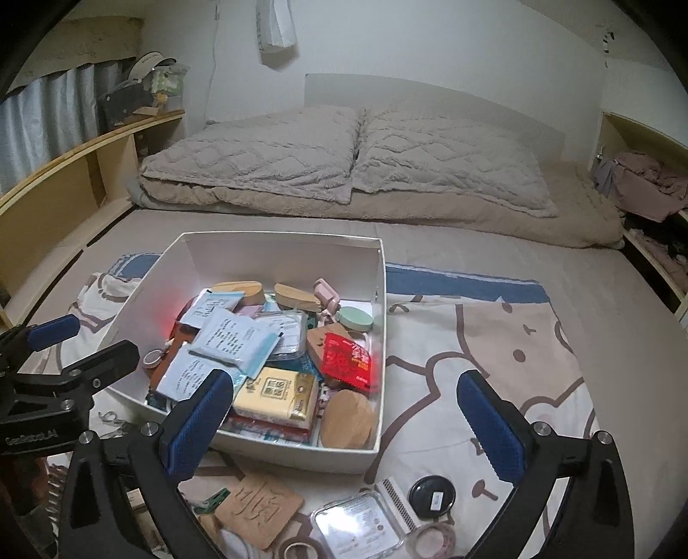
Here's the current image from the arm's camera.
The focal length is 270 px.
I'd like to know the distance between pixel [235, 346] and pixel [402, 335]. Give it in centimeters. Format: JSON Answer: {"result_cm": 18.8}
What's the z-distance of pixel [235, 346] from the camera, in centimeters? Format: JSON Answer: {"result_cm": 21.4}
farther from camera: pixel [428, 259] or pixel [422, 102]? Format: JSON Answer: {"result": "pixel [422, 102]"}
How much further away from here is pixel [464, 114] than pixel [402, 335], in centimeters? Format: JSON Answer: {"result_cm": 34.5}
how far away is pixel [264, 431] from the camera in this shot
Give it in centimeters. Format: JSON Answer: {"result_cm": 19.1}
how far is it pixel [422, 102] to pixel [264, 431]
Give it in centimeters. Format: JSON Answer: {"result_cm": 91.0}
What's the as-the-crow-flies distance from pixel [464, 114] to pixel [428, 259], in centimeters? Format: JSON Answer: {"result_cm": 60.8}
